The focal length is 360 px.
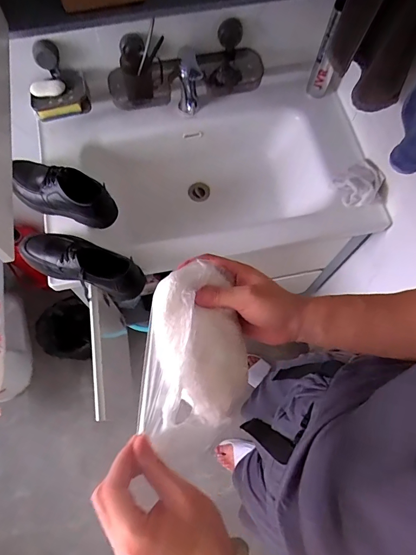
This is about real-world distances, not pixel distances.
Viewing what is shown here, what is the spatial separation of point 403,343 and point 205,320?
215 millimetres

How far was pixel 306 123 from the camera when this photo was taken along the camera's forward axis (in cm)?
105.0

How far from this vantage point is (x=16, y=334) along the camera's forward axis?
57.30 inches

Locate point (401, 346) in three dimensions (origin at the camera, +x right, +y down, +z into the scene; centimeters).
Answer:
(20.7, 7.5, 39.9)

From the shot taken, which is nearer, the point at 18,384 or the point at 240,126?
the point at 240,126

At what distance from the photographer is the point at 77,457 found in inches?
50.88

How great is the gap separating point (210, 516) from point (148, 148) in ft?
3.177

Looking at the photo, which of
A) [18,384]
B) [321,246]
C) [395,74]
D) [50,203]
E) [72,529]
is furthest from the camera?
[18,384]

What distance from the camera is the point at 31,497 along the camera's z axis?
128.0 centimetres

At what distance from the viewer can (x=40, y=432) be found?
1.327 meters

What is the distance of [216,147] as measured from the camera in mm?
1065

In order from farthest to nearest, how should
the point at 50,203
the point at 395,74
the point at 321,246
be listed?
the point at 321,246, the point at 50,203, the point at 395,74

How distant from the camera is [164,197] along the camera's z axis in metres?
1.170

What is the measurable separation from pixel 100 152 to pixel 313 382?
2.856ft

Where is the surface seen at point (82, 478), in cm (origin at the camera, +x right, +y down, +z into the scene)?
(-46.3, 73.9, 126.4)

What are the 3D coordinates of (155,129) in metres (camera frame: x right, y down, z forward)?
(-0.146, -0.404, 1.011)

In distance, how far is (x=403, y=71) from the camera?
72.9cm

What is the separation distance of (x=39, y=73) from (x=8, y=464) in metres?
1.321

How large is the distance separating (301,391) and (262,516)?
0.717 ft

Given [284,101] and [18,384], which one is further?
[18,384]

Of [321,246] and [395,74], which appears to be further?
[321,246]

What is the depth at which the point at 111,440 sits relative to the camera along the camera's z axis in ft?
4.354

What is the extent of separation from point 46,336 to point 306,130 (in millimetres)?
1108
